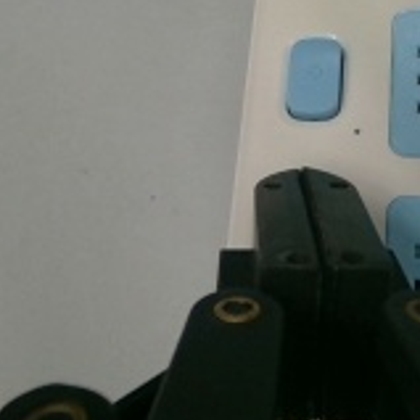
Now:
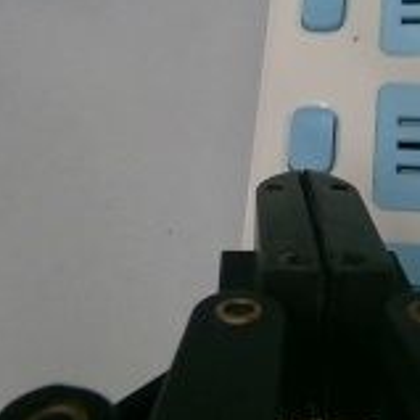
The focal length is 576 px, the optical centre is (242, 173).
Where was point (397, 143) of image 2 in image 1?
[418, 79]
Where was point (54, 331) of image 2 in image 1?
[18, 314]
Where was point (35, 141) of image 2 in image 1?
[1, 100]
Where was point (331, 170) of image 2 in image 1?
[339, 113]
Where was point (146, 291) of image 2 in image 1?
[124, 267]
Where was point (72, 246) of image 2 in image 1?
[40, 217]
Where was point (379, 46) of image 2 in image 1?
out of view
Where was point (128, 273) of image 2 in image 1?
[103, 246]
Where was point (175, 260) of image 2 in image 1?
[158, 230]
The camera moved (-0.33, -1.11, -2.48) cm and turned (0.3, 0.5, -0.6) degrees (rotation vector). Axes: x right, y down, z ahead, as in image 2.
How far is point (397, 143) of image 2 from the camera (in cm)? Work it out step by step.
Match in image 1: (418, 79)
Lens distortion: small
Corrected for the turn = (418, 79) rotated by (-0.3, -0.5, 0.6) degrees = (413, 84)
Shift in y = 84 - 143 = -59 px
Pixels from centre = 84 - 173 = -89 px
Depth = (focal length * move down - pixels from centre * move ahead) / shift = (576 * (-1.11) - (-89) * (-2.48)) / (-59) = (-639.36 - 220.72) / (-59) = -860.08 / (-59) = 14.6 cm
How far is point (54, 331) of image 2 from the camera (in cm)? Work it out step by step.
Match in image 1: (18, 314)
Lens distortion: small
Corrected for the turn = (18, 314) rotated by (-0.3, -0.5, 0.6) degrees = (10, 315)
Shift in x = 10 - 54 = -44 px
Pixels from centre = 10 - 242 = -232 px
Depth = (focal length * move right - pixels from centre * move ahead) / shift = (576 * (-0.33) - (-232) * (-2.48)) / (-44) = (-190.08 - 575.36) / (-44) = -765.44 / (-44) = 17.4 cm
